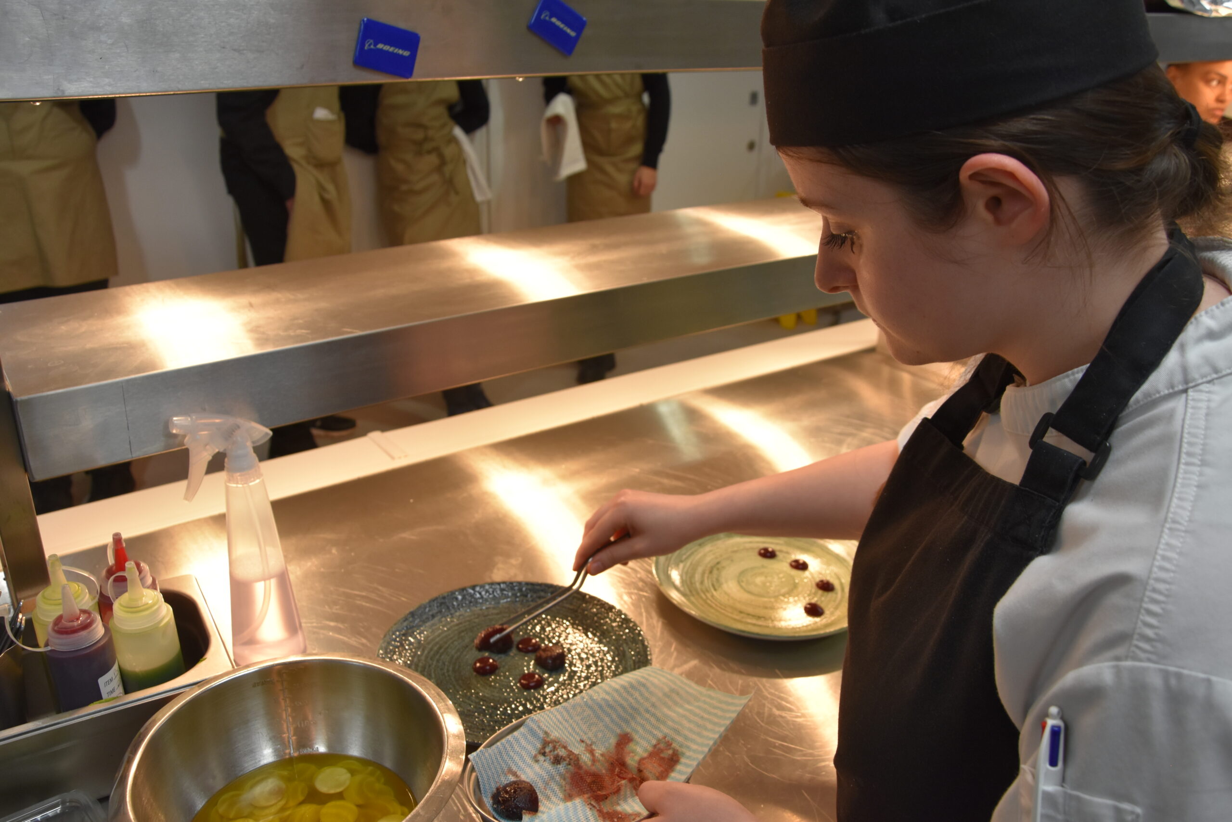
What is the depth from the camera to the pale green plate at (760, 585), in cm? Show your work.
Opposite edges: (653, 573), (849, 586)
Actual span across the line of sight ~ 28.2 cm
Span in the image = sqrt((849 - 653)**2 + (586 - 573)**2) = 196 px
Focal length ~ 910 px
Distance = focal length * actual span / span in the image = 910 * 28.2 / 196 = 130.9 cm
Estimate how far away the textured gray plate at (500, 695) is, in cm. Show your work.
Opposite edges: (379, 649), (651, 662)
Actual span across the line of sight ~ 34.1 cm
Span in the image = sqrt((651 - 379)**2 + (662 - 649)**2) = 272 px
Distance = focal length * actual span / span in the image = 910 * 34.1 / 272 = 114.1 cm
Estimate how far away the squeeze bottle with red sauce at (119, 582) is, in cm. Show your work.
Opposite edges: (118, 532), (154, 590)
Actual span across the line of sight ~ 7.5 cm
Span in the image = sqrt((154 - 118)**2 + (590 - 532)**2) = 68 px
Distance = focal length * actual span / span in the image = 910 * 7.5 / 68 = 100.4 cm
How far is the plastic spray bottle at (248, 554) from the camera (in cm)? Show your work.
Opposite edges: (214, 413), (264, 660)
Actual span across the line of sight ~ 28.5 cm
Span in the image = sqrt((264 - 214)**2 + (660 - 413)**2) = 252 px
Distance = focal length * actual span / span in the image = 910 * 28.5 / 252 = 102.9 cm
